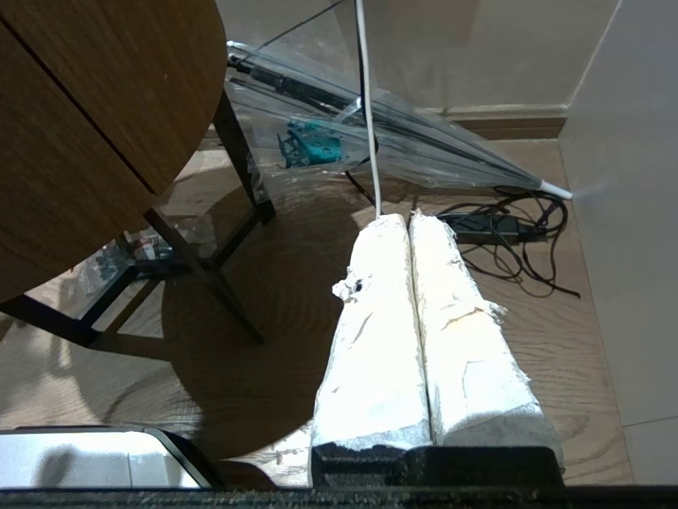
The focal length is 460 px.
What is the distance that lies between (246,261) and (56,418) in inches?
14.62

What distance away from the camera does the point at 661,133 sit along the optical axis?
0.509m

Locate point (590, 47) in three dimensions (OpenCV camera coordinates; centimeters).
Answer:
(37.6, -31.1, 65.7)

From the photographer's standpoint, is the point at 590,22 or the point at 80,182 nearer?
the point at 80,182

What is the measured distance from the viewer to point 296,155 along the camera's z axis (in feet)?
2.325

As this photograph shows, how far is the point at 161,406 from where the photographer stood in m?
0.706

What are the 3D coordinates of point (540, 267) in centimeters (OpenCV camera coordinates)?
(33.2, 2.2, 73.3)

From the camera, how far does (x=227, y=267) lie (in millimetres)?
794

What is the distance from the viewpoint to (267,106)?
0.701 m

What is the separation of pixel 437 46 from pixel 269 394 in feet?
1.921

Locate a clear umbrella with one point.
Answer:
[409, 141]

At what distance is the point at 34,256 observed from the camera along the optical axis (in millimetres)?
289

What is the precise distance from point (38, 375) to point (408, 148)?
27.45 inches

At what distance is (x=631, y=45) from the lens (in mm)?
566

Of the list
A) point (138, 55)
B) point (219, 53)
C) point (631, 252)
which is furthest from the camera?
point (631, 252)

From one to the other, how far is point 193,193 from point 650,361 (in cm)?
78.6

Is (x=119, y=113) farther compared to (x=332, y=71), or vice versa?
(x=332, y=71)

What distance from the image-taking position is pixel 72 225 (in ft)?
0.955
